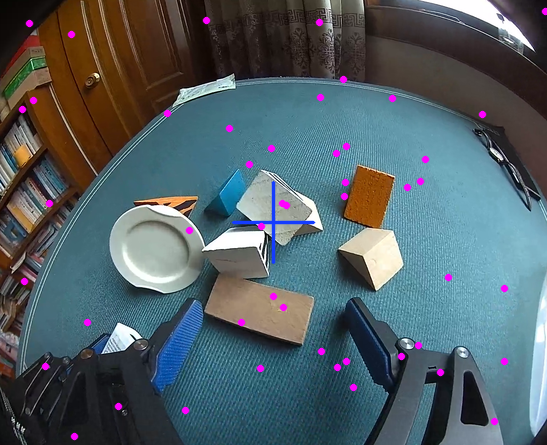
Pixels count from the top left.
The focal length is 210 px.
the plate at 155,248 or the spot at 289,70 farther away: the spot at 289,70
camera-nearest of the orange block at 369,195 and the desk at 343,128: the orange block
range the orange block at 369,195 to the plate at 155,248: 150 mm
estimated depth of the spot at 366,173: 142 mm
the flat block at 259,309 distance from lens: 109 mm
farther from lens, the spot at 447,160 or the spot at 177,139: the spot at 177,139
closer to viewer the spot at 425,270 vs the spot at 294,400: the spot at 294,400
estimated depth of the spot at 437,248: 126 mm
